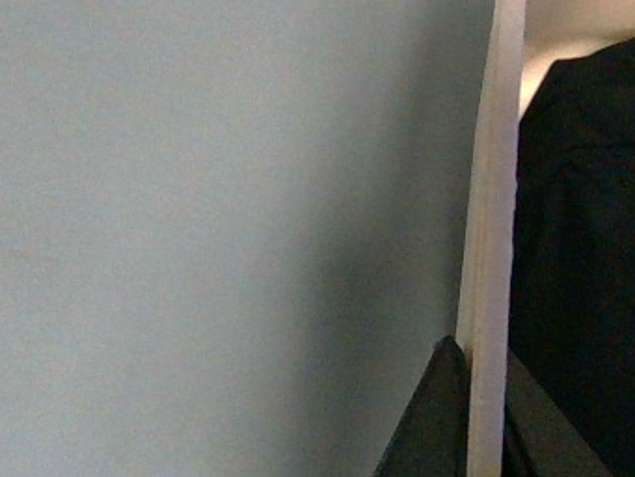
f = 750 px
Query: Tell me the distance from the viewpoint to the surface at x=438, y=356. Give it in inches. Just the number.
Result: 3.5
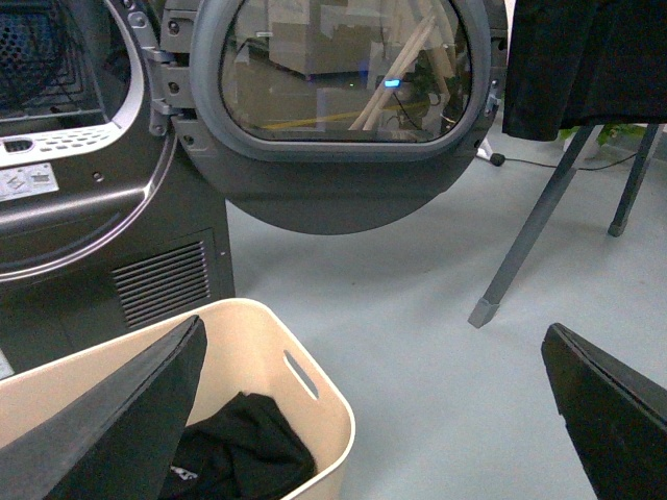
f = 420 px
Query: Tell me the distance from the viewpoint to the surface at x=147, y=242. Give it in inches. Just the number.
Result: 27.2
